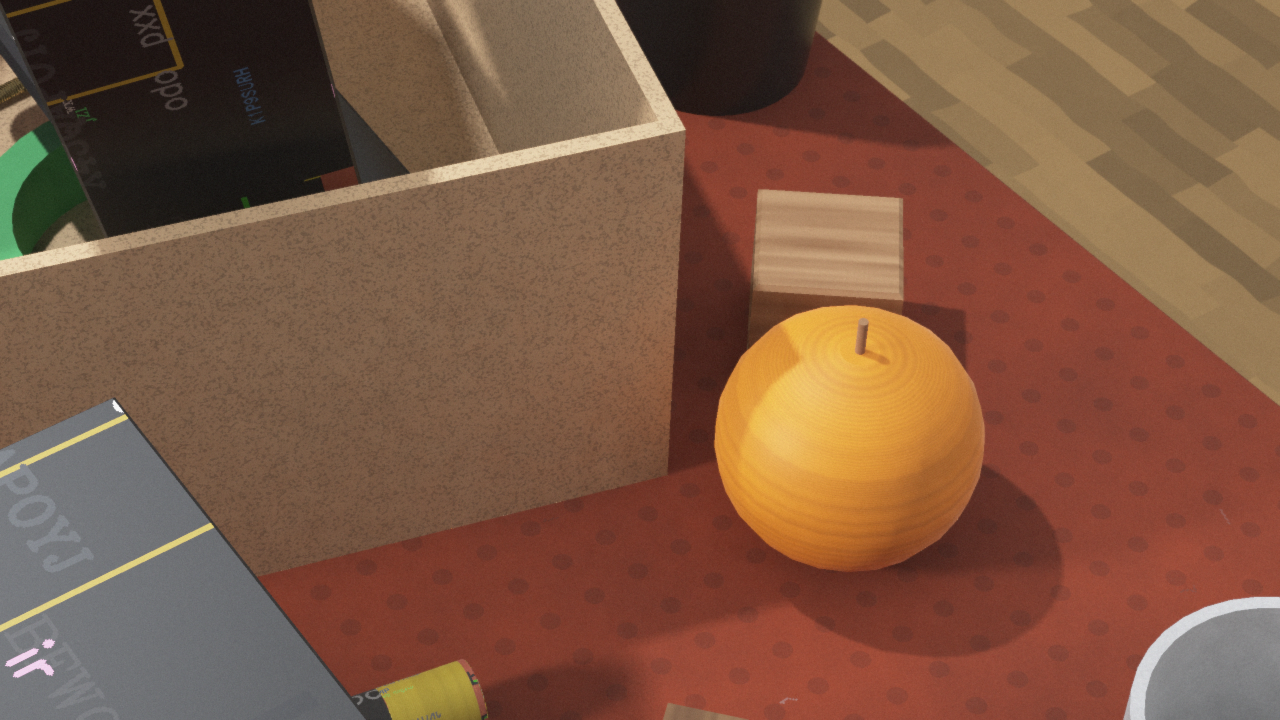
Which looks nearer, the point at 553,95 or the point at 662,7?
the point at 553,95

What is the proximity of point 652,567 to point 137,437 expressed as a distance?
22.8cm

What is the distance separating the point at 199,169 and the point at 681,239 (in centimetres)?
20.6

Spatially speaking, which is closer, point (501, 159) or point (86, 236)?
point (501, 159)

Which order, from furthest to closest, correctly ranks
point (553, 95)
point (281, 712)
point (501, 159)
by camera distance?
point (553, 95)
point (501, 159)
point (281, 712)

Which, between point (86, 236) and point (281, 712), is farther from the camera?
point (86, 236)

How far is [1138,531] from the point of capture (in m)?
0.705

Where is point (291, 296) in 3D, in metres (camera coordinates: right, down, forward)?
(-0.080, -0.015, 0.622)

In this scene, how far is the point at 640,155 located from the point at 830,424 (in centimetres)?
8.1

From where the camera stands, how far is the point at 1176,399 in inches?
29.07

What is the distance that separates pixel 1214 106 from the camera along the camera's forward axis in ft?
6.636

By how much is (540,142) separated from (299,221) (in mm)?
149

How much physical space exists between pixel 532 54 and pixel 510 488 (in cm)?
12.0

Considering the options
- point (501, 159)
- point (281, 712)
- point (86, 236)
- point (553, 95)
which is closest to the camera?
point (281, 712)

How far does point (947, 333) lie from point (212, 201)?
9.06 inches

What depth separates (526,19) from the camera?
72.8cm

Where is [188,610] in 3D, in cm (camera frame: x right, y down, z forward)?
(-7.6, 4.2, 46.0)

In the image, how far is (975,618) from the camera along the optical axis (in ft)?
2.242

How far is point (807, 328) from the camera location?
669 mm

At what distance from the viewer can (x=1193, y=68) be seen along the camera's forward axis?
2053 mm

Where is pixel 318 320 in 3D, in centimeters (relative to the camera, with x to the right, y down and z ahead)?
(-7.5, -0.9, 63.0)

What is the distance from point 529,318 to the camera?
65.4 centimetres

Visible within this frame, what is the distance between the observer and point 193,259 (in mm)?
604
